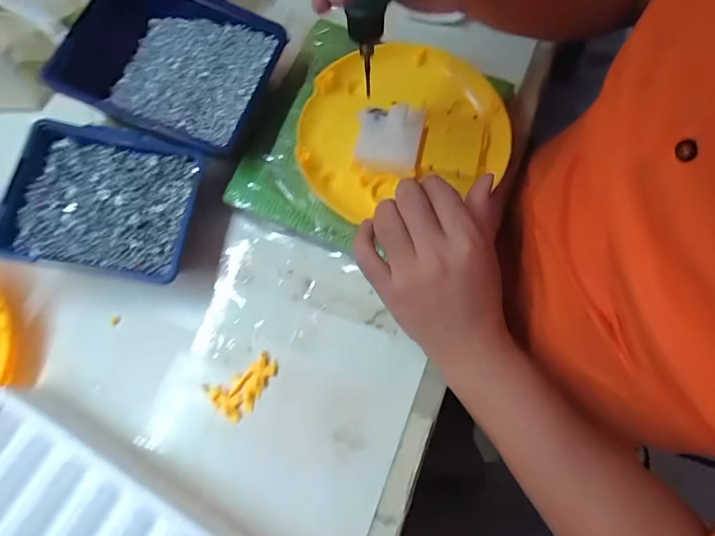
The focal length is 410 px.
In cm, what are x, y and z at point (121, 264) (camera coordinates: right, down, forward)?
(-18.6, -0.3, 32.5)

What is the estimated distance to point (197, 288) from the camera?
0.372 m

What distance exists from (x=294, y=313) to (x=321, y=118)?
18.2cm

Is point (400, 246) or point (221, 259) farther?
point (221, 259)

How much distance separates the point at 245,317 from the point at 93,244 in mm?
132

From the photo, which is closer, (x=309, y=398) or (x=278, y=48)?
(x=309, y=398)

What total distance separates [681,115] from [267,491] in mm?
367

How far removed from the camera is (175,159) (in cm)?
35.4

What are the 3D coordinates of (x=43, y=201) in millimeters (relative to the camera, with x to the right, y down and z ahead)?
(-254, -54, 334)

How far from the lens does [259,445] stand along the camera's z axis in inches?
12.82

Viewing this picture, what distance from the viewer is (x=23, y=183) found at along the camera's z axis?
0.330 m

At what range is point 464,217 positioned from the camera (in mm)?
281

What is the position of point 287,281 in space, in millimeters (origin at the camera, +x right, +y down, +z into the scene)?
(-63, 12, 367)

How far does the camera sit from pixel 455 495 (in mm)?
499

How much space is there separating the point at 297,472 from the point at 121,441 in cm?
14.3

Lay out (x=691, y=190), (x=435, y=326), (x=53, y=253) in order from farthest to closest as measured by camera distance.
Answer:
1. (x=53, y=253)
2. (x=435, y=326)
3. (x=691, y=190)

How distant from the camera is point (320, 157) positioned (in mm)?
376

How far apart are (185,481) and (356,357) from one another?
6.34 inches

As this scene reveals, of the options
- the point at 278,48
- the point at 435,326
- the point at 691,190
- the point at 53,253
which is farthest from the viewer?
the point at 278,48

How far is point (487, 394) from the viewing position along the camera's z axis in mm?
291

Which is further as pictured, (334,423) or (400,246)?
(334,423)

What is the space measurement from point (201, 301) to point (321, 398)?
5.50 inches

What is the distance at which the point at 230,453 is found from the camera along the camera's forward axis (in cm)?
32.2
